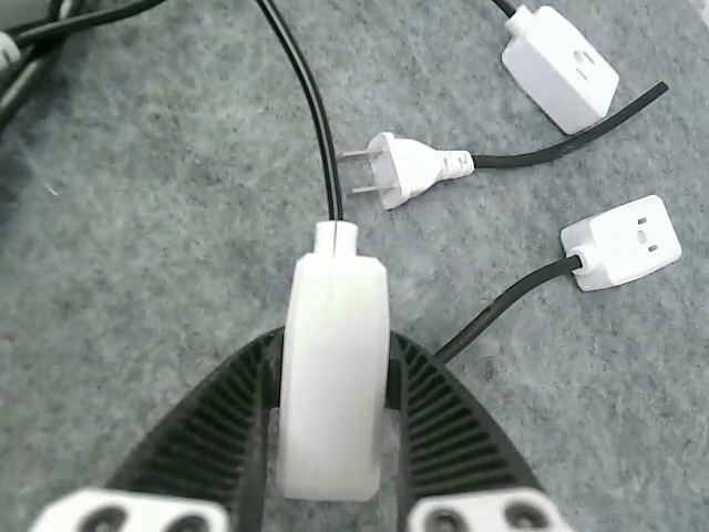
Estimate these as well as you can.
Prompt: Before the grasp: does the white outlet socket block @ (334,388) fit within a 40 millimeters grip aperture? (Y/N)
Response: Y

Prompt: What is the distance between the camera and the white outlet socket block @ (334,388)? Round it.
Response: 11 centimeters or so.

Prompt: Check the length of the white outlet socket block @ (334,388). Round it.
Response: Estimated 6 centimeters.

